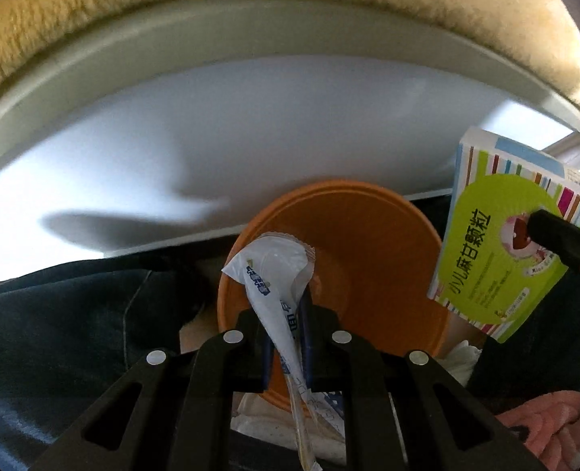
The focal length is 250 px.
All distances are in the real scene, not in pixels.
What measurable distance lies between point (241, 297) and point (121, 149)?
5.74 inches

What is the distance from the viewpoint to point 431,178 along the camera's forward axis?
1.105 ft

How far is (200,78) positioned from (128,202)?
164 mm

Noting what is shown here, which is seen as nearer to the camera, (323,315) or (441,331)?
(323,315)

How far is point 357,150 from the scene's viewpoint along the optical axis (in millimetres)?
212

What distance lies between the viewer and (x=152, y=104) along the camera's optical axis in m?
0.102

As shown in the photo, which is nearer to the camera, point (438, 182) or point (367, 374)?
point (367, 374)

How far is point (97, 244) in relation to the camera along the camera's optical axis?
0.285 m

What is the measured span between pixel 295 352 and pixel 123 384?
0.198ft

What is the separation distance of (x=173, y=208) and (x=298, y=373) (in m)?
0.224

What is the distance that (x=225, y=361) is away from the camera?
0.067 metres

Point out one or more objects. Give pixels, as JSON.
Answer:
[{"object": "round orange plastic bin", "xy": [367, 259]}]

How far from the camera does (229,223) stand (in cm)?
33.3

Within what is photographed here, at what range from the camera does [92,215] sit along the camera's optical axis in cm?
19.9

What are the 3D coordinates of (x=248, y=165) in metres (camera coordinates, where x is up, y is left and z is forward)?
(0.059, 0.035, 0.202)

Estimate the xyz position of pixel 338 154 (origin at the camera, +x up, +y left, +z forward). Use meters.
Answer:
(0.073, -0.044, 0.213)

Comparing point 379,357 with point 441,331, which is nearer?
point 379,357

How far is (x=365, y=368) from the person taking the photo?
6.3 cm
